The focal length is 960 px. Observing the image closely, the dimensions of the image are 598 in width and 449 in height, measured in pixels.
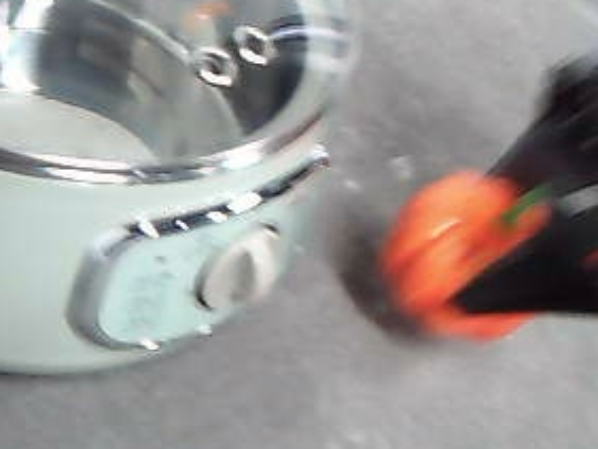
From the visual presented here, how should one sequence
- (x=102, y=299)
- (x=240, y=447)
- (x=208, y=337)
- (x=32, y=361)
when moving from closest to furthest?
(x=102, y=299) < (x=32, y=361) < (x=240, y=447) < (x=208, y=337)

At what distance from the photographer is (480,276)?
42.4 centimetres

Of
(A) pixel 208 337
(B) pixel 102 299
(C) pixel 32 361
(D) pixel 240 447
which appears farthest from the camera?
(A) pixel 208 337

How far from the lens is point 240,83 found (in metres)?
0.44

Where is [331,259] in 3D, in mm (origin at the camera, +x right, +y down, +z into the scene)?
(17, 19, 510)

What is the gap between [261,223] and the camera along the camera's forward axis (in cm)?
37.2

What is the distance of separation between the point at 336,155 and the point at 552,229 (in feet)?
0.64

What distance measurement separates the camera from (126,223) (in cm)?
33.5

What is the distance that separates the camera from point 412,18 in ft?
2.24

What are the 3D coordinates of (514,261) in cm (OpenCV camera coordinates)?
(9.1, 1.6, 41.0)

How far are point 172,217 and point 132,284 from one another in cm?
3.2

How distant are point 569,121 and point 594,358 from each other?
17.0 centimetres

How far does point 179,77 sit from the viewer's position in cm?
47.3

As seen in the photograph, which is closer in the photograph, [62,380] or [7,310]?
[7,310]

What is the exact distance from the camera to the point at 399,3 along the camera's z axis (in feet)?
2.27

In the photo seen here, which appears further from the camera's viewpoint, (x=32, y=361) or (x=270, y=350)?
(x=270, y=350)

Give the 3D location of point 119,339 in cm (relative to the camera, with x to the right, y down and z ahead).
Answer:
(-7.1, 4.6, 37.7)

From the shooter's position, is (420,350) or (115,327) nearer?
(115,327)

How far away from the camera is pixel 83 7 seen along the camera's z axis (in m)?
0.47

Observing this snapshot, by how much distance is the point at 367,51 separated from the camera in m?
0.64

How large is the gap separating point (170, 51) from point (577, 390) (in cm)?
27.0

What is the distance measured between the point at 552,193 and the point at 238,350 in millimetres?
162

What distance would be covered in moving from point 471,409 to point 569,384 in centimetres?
6.4
